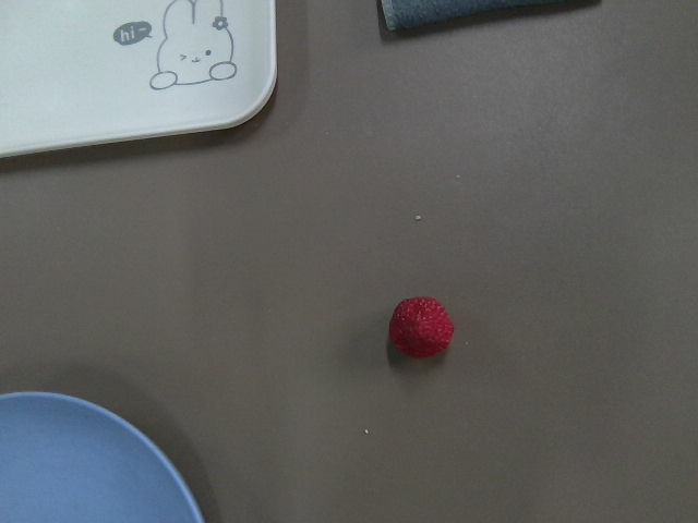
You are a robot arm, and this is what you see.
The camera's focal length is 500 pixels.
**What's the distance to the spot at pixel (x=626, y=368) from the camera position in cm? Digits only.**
24.9

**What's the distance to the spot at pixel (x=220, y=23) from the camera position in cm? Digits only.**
32.2

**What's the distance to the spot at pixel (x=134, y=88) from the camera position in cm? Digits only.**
32.7

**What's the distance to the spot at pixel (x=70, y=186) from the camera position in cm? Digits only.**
32.8

